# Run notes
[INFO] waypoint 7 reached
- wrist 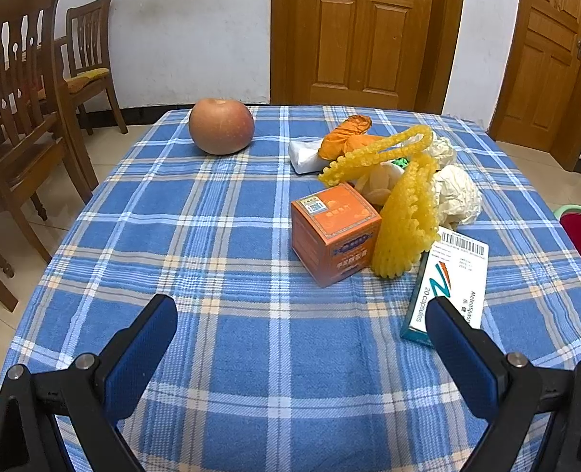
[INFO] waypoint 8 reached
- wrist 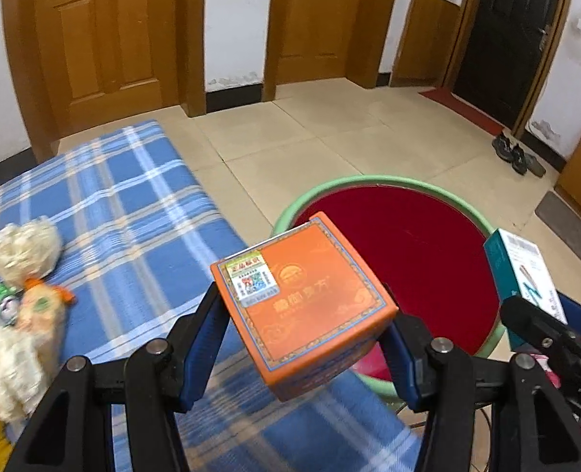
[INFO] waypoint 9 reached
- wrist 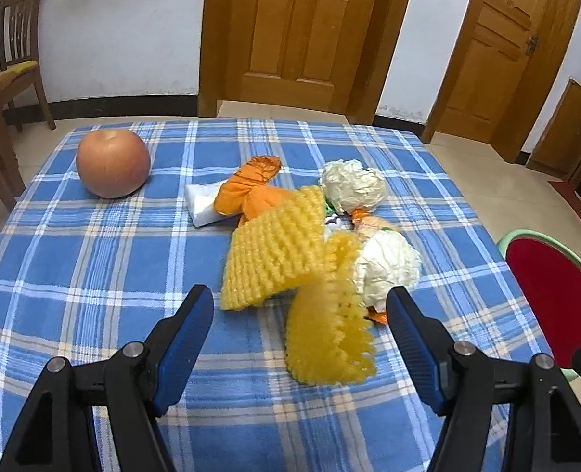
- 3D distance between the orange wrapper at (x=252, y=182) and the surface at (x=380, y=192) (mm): 125
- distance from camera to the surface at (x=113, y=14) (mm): 962
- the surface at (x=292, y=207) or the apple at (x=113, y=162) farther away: apple at (x=113, y=162)
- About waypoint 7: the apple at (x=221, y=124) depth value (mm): 295
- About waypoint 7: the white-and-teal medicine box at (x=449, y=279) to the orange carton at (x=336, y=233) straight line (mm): 86
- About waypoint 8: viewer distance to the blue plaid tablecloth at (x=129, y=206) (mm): 238
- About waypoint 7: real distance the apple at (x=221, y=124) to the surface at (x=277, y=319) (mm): 213
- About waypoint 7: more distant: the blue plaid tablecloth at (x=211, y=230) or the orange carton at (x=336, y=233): blue plaid tablecloth
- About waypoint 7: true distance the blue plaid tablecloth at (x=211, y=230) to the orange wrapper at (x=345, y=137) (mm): 148
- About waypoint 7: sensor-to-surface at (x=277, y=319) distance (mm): 189
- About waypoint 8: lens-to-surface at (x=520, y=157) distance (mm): 1438
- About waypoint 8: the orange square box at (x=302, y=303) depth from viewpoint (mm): 84
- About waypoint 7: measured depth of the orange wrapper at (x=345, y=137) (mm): 260
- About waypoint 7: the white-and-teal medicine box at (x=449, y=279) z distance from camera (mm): 179
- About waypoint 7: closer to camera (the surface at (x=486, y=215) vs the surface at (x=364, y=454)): surface at (x=364, y=454)
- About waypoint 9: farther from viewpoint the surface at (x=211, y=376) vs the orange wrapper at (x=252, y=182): orange wrapper at (x=252, y=182)
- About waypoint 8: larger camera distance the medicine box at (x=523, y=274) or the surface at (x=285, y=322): medicine box at (x=523, y=274)
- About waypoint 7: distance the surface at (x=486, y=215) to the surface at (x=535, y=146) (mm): 2267
